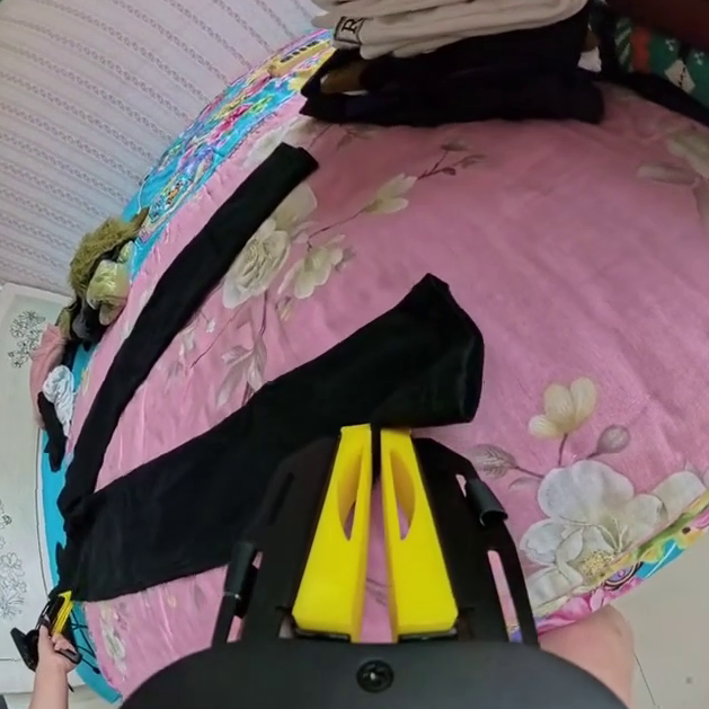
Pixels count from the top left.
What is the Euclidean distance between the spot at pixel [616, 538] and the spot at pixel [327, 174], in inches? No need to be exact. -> 20 in
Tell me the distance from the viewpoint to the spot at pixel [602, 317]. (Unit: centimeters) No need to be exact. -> 18 cm
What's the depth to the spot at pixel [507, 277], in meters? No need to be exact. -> 0.23 m
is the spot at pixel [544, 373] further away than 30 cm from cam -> no
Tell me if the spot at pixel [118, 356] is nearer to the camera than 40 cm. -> no
